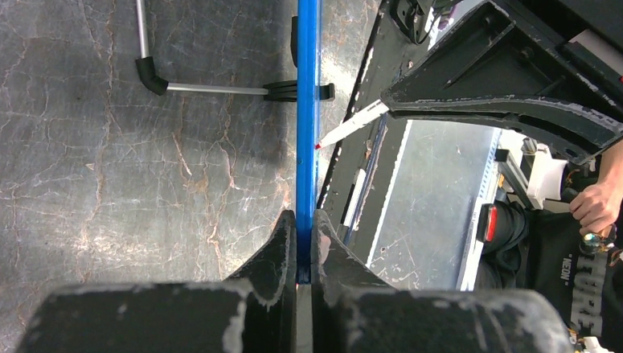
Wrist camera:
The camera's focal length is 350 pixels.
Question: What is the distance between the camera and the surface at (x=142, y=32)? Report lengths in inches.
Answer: I'd estimate 8.6 inches.

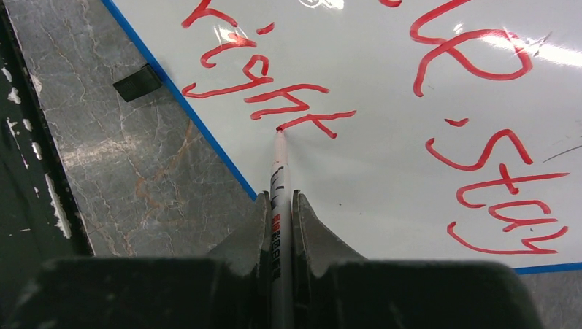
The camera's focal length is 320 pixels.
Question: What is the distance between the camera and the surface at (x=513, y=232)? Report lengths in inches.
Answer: I'd estimate 7.3 inches.

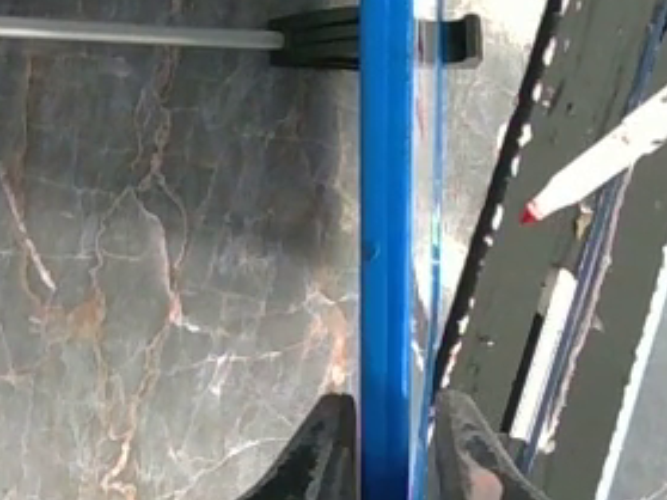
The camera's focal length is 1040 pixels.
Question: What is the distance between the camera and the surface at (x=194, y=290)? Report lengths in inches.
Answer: I'd estimate 11.5 inches.

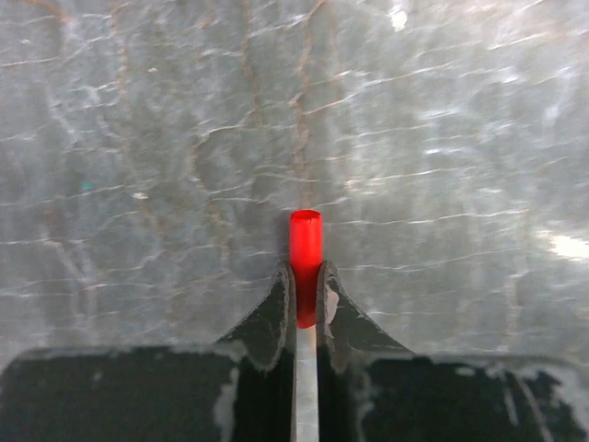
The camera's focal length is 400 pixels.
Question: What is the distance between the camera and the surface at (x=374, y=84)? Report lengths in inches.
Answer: I'd estimate 5.2 inches.

